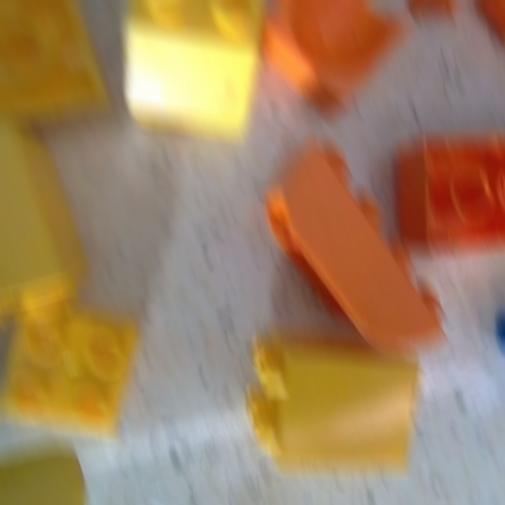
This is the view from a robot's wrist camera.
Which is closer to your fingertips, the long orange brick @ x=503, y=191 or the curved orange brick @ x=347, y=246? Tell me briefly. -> Pretty sure it's the curved orange brick.
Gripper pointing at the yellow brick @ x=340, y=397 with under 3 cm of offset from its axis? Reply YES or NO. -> YES
